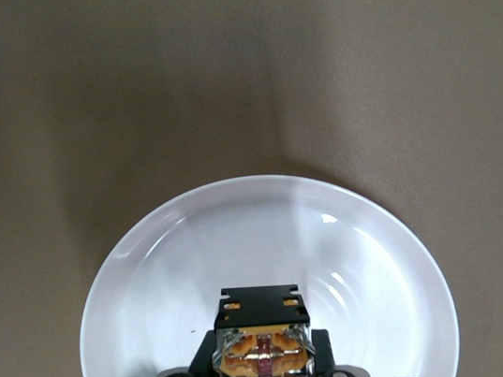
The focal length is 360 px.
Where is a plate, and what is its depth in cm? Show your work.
Position in the image: (268, 229)
Edge pixels: (94, 281), (448, 288)
Size in the image = √((448 − 94)² + (288 − 281)²) = 354 px
Real size ≈ 16.7 cm
Depth = focal length × real size ÷ size in the image = 360 × 16.7 ÷ 354 = 17.0 cm
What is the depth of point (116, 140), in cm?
17.1
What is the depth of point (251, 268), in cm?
18.1
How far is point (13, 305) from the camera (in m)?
0.186
